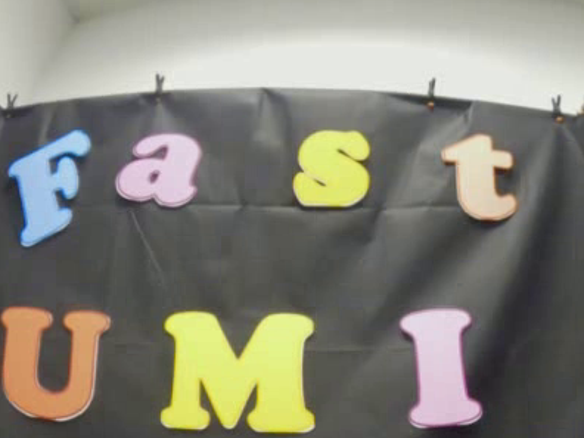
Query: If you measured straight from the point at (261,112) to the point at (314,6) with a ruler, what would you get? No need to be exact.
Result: Best guess: 1.2 m.
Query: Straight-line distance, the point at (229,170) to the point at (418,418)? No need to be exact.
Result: Roughly 0.9 m.
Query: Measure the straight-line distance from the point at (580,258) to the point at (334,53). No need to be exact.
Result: About 1.4 m, straight-line.
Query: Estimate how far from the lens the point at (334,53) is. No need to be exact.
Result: 2.0 m.
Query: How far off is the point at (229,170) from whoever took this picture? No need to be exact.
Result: Roughly 1.3 m from the viewpoint.
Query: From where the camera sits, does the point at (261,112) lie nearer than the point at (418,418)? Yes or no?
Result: No
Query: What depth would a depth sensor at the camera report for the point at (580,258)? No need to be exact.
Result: Roughly 1.0 m.
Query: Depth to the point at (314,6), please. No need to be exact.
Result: About 2.2 m.
